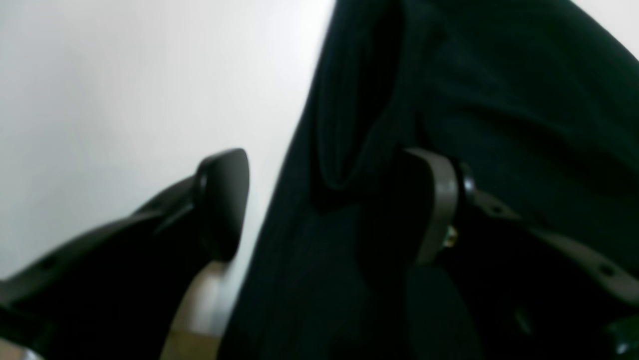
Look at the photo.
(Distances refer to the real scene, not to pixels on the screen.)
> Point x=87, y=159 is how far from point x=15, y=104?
3.6 centimeters.
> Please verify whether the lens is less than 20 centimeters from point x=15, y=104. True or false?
True.
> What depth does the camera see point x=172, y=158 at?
12.0 centimeters.
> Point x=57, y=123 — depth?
11.3 centimeters.
